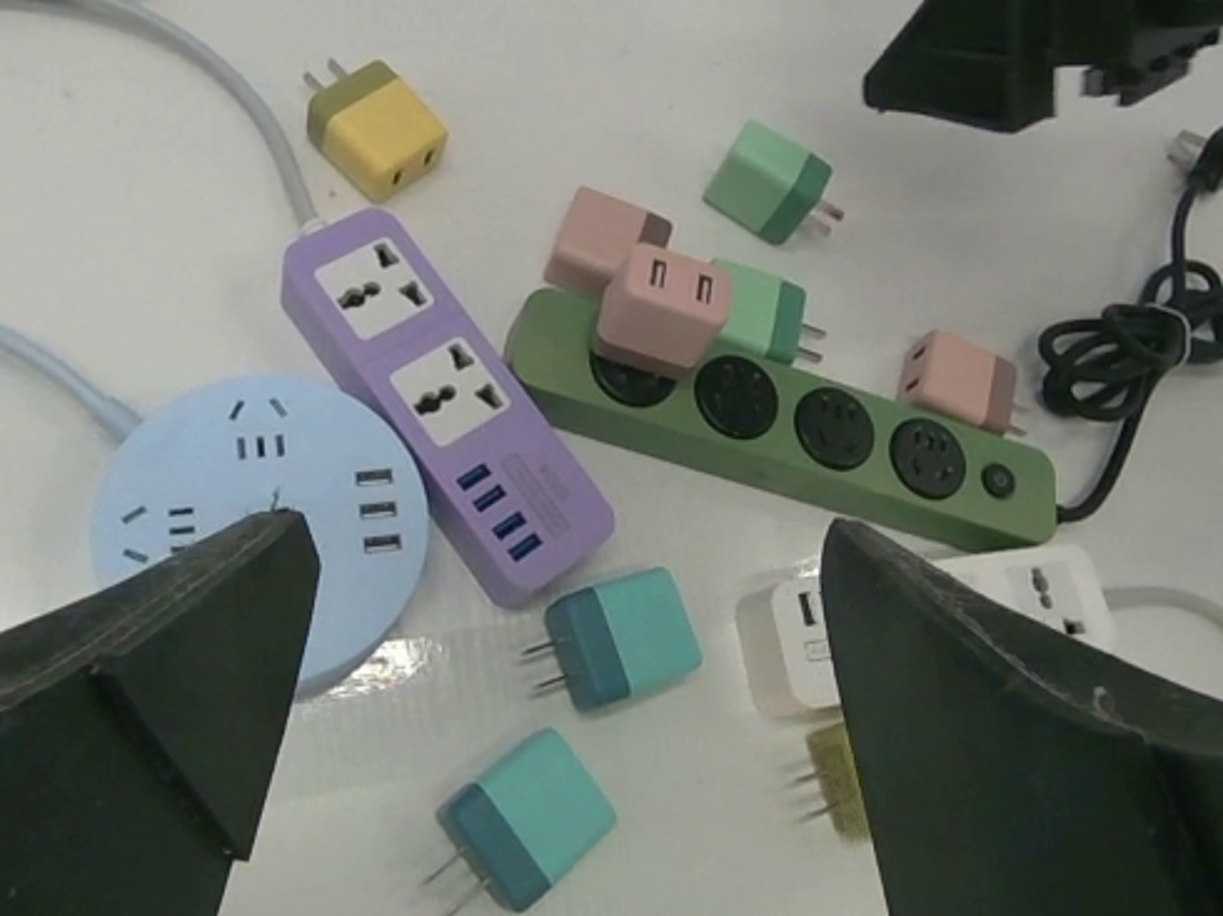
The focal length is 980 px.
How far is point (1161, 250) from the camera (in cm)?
55.5
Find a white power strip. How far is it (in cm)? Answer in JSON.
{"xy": [1042, 582], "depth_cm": 40.8}
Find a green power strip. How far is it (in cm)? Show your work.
Location: (764, 425)
Edges: (506, 341), (1053, 523)
Apparent size = sqrt((1053 - 506)^2 + (523 - 341)^2) = 576 px
Real size: about 24.9 cm
Depth = focal length * real size / apparent size = 980 * 24.9 / 576 = 42.4 cm
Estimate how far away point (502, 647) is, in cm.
36.1
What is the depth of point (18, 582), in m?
0.32
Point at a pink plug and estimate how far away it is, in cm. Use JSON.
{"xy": [665, 303], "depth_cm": 34.7}
